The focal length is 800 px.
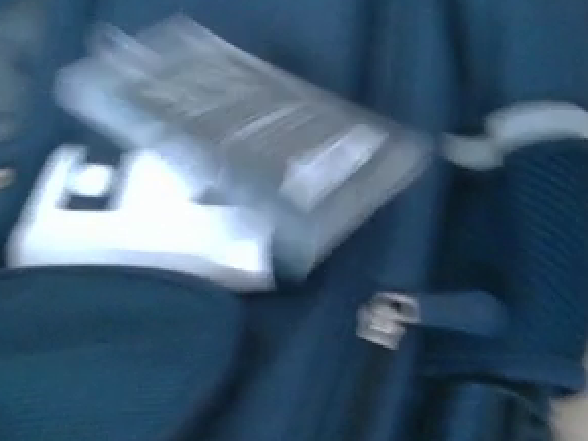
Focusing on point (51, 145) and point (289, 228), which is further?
point (51, 145)

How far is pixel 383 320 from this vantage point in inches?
9.17

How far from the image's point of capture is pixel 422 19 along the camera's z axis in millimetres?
276

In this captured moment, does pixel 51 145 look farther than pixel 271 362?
Yes

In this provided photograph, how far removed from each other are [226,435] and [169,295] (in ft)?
0.15

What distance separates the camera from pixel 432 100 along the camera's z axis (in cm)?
26.6

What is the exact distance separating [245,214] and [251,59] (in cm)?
6.4

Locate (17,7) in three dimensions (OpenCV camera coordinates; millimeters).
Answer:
(-131, -100, 378)

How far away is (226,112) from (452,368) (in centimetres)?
10.9

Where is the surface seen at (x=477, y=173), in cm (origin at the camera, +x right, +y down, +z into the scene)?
(6.0, -1.5, 26.6)

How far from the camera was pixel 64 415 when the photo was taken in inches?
7.93

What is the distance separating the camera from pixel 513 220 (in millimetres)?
252

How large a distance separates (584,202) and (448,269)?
0.05 m

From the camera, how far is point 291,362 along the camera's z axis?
0.739 ft

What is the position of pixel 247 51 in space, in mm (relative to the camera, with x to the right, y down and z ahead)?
(-17, -60, 292)

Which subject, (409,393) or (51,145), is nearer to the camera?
(409,393)

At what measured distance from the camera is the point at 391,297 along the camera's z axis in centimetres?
23.5

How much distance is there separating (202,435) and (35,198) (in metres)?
0.15

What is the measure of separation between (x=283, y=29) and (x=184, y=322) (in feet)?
0.39

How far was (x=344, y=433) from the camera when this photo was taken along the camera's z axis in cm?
22.2

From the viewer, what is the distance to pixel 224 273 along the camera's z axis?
252mm
